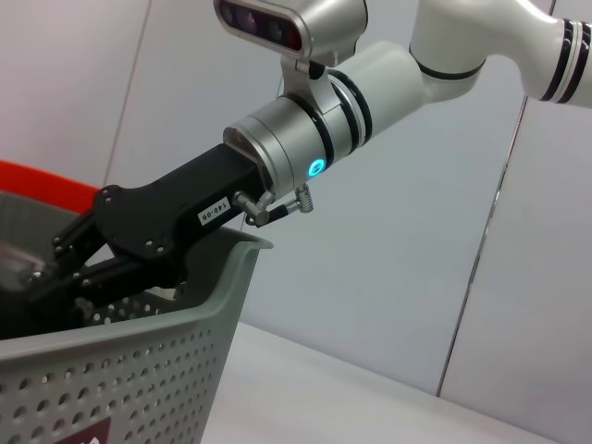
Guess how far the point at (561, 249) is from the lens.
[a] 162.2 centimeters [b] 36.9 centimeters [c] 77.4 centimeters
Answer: c
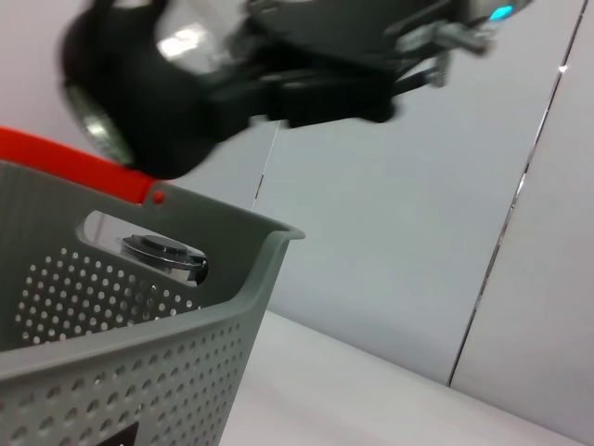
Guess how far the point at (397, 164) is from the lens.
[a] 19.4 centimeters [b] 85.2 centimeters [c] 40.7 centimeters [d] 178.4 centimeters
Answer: b
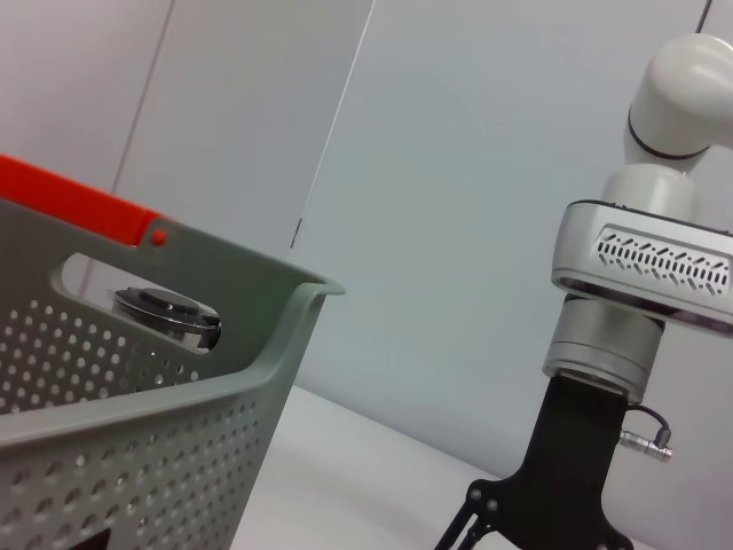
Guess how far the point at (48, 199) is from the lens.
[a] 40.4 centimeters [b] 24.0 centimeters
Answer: a
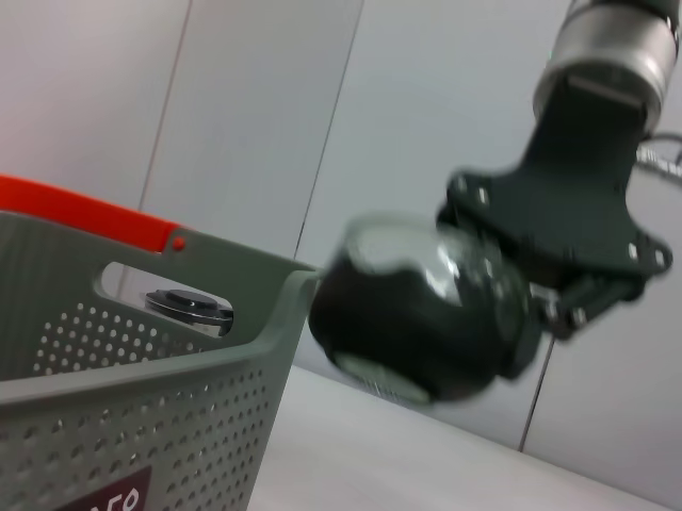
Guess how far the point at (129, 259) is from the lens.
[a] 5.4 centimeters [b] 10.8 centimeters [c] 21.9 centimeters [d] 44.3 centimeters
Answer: d
